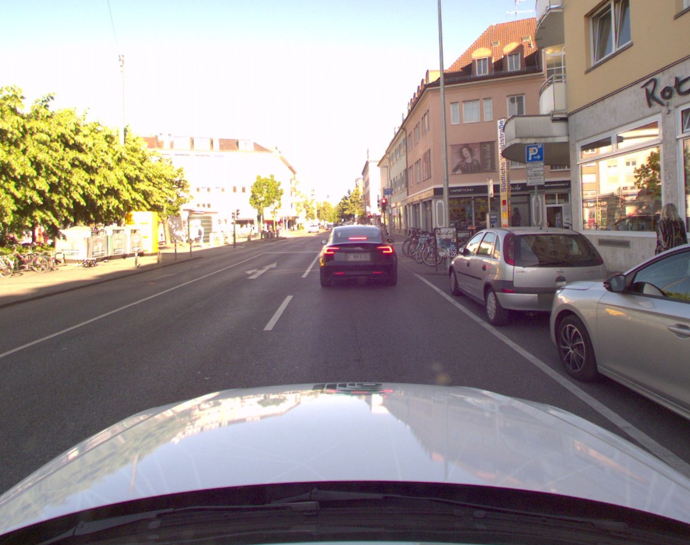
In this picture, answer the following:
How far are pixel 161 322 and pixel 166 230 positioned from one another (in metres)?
33.7

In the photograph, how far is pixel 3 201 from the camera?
47.8ft

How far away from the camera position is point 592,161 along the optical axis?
444 inches

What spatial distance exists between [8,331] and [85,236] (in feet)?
41.8

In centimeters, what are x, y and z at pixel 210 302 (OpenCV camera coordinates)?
(-263, 55, 850)

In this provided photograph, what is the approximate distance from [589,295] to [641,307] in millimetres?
697

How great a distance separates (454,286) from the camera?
8.79 m

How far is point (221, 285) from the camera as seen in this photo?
11079 millimetres

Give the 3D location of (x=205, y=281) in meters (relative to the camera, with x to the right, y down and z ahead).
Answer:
(-3.88, 0.22, 12.05)

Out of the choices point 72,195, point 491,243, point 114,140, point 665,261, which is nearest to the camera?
point 665,261

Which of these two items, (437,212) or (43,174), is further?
(437,212)

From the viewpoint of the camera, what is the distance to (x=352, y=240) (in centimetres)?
969

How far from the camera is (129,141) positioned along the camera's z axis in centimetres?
2327

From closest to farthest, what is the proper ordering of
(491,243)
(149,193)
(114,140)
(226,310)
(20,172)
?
(491,243)
(226,310)
(20,172)
(114,140)
(149,193)

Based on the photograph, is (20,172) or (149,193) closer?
(20,172)

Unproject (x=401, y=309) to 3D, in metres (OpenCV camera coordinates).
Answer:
(0.98, 0.61, 7.56)

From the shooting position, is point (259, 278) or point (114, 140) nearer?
point (259, 278)

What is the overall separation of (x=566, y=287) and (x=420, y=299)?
4140 mm

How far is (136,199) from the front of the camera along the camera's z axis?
23777mm

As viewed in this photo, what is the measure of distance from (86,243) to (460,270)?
16.5 metres

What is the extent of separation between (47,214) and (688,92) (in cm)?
2047

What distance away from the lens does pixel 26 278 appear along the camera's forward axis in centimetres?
1447

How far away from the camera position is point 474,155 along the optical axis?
97.1 ft
